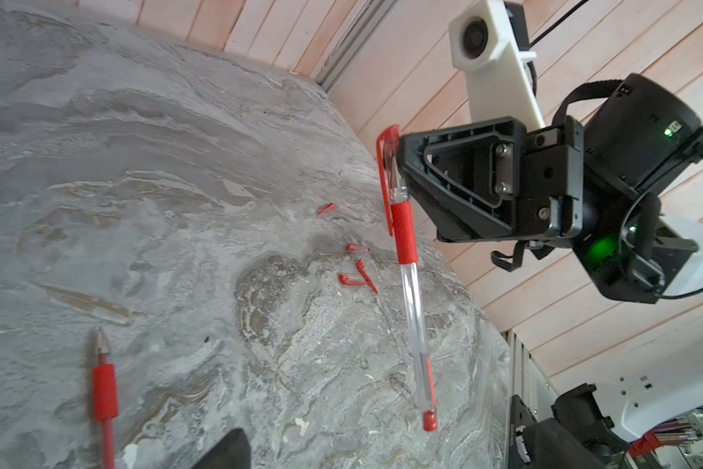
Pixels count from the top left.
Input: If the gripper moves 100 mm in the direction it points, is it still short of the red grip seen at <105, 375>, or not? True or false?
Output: False.
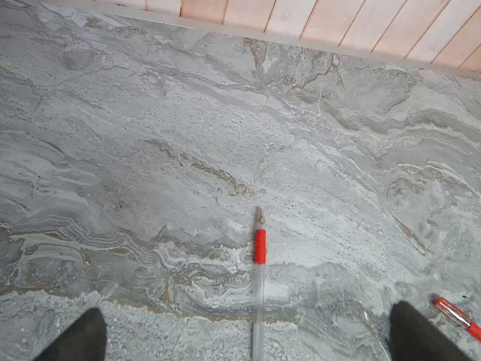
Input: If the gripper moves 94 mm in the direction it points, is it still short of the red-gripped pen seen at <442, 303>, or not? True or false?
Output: True.
